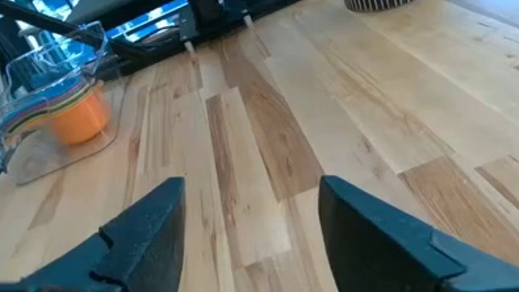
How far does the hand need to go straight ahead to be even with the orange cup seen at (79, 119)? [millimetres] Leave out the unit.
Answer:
387
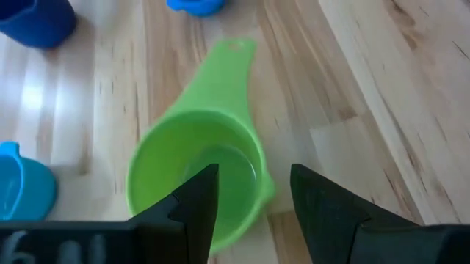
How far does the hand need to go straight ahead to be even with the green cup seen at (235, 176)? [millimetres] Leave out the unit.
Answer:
51
